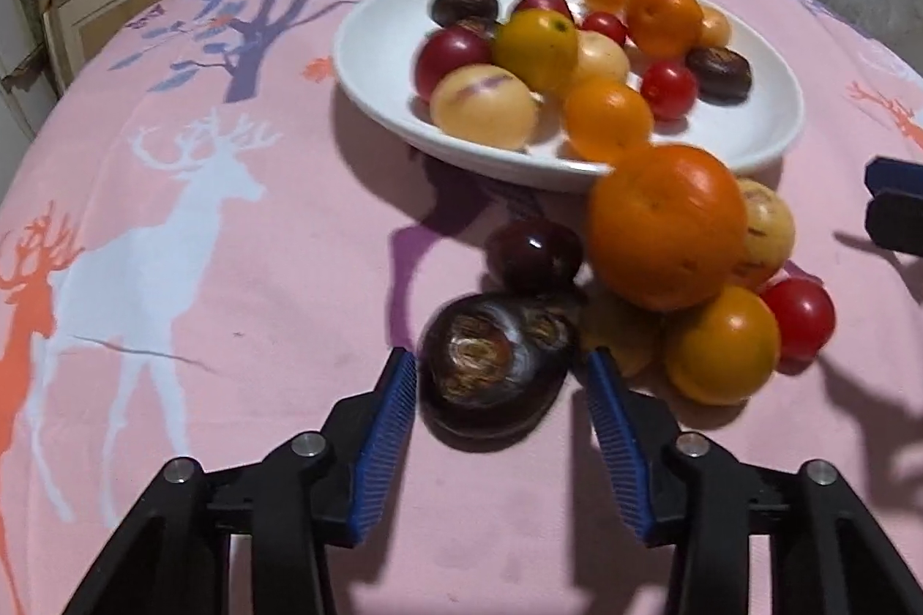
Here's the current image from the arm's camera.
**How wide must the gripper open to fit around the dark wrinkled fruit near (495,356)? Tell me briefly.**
About 4.1 cm.

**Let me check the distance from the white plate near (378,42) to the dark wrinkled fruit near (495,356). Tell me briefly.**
Best guess: 19.5 cm.

